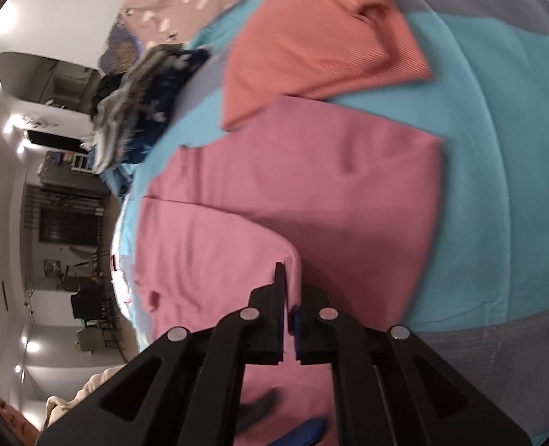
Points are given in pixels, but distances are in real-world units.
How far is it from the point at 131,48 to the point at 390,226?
57.75 inches

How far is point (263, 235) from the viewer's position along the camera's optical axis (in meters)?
0.171

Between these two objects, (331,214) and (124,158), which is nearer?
(331,214)

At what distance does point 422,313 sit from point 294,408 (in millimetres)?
130

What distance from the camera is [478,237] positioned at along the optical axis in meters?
0.095

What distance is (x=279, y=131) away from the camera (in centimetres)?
17.4

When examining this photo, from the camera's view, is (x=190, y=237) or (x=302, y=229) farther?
(x=190, y=237)

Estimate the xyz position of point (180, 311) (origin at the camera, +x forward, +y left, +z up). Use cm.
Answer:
(26.6, 12.0, -11.5)

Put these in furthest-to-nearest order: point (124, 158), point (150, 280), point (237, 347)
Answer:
point (124, 158) > point (150, 280) > point (237, 347)

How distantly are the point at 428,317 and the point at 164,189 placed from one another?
0.360 m

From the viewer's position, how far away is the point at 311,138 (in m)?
0.156

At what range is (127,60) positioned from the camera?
90.2 cm

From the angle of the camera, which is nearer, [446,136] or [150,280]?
[446,136]

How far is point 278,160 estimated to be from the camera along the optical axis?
6.94 inches

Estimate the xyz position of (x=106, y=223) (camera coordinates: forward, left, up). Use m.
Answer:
(3.859, 3.444, -0.075)

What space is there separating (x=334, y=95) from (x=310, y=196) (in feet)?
0.250

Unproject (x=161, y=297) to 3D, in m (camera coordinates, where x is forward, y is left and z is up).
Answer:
(0.306, 0.169, -0.113)

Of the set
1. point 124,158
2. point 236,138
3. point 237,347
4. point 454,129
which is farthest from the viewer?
point 124,158

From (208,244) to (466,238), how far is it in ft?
0.710

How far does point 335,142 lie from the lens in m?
0.145

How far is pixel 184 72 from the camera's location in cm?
37.6

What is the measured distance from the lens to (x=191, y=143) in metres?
0.296

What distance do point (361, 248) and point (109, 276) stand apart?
16.126 ft
